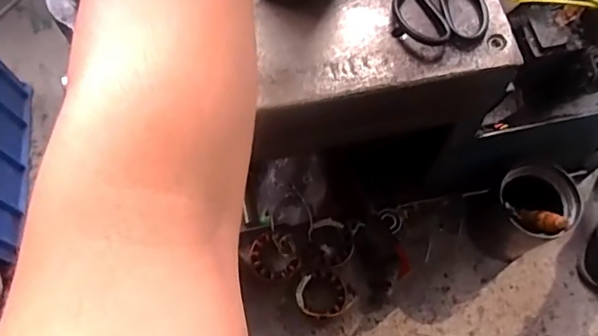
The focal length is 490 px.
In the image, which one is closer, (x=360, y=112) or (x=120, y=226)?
(x=120, y=226)

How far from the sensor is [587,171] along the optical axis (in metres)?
0.919

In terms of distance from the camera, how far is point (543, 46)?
2.042 ft

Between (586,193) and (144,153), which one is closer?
(144,153)

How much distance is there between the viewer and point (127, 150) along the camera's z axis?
6.71 inches

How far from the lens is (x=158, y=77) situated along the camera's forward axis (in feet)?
0.597

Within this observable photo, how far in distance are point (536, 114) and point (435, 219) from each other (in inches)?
10.17

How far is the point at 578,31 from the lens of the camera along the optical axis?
622mm

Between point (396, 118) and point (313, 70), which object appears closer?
point (313, 70)

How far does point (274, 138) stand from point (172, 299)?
0.636m

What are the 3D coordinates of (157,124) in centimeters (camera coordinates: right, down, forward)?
(-5.1, -1.6, 17.7)

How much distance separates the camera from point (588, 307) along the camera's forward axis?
83.6cm

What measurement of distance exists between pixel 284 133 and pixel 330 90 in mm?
306

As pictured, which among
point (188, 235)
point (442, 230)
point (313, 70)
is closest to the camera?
point (188, 235)

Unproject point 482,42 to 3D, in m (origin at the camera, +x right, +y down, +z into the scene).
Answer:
(0.195, -0.133, 0.523)

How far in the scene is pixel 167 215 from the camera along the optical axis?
0.175 metres

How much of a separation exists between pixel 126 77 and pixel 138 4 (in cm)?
3.6

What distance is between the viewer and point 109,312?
6.21 inches

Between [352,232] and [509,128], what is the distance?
12.85 inches

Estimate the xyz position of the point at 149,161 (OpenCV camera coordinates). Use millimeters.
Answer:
(-52, -2, 173)

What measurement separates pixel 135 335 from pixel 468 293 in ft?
2.584

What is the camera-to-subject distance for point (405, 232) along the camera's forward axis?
0.877m

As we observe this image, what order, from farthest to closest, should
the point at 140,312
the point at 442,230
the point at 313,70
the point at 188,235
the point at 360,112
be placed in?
the point at 442,230 → the point at 360,112 → the point at 313,70 → the point at 188,235 → the point at 140,312
